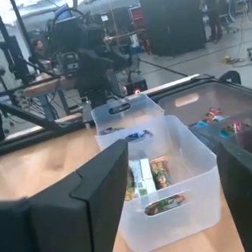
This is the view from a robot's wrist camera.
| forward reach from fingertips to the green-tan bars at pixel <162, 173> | 0.229 m |
